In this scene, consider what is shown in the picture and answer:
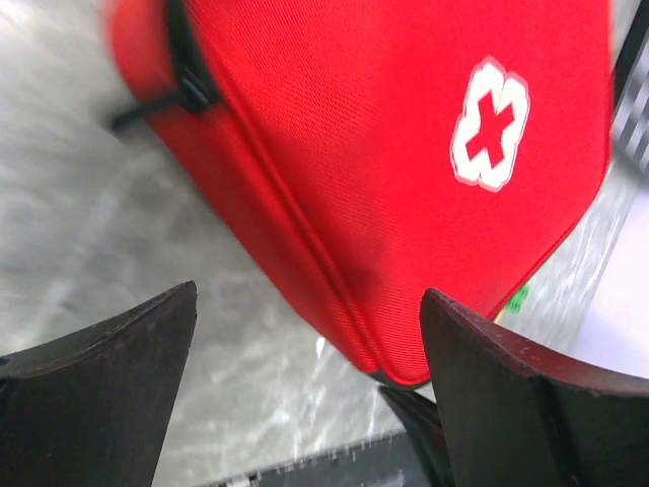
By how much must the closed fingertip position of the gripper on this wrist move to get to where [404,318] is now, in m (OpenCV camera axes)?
(0.047, 0.019, 0.054)

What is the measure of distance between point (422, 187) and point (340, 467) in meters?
0.320

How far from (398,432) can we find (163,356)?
0.382 meters

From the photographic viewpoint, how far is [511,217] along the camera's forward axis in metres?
0.226

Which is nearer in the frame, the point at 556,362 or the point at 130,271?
the point at 556,362

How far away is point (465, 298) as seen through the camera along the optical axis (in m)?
0.224

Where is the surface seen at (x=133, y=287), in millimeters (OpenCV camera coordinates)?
(-104, 23, 216)

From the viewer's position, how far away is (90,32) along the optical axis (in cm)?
17.1

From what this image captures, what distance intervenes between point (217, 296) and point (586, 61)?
0.848ft

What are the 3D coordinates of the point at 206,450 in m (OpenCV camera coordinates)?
(-0.084, 0.147, 0.282)

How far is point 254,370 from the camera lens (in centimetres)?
28.6

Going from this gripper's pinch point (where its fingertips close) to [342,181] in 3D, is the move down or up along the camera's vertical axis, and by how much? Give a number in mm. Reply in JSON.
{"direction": "up", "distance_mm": 43}

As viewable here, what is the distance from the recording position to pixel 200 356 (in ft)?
0.838

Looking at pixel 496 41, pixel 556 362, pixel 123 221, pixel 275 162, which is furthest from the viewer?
pixel 123 221

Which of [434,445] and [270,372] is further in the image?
[270,372]

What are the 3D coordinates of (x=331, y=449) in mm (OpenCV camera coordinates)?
(8, 191, 369)

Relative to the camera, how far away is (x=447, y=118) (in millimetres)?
176

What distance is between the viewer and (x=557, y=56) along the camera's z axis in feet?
0.685

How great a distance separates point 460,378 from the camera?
0.342 ft

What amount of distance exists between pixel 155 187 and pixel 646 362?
2.655 feet

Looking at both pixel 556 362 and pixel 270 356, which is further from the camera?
pixel 270 356

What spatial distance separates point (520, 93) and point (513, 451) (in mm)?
183

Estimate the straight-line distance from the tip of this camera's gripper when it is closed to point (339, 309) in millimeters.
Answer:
37

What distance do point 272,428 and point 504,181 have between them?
0.249 meters

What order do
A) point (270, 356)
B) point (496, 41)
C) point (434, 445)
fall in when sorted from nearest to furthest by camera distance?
1. point (496, 41)
2. point (434, 445)
3. point (270, 356)

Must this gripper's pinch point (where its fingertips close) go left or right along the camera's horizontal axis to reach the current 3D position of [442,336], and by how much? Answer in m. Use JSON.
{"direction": "right", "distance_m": 0.042}

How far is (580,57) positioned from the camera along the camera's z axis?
0.221 m
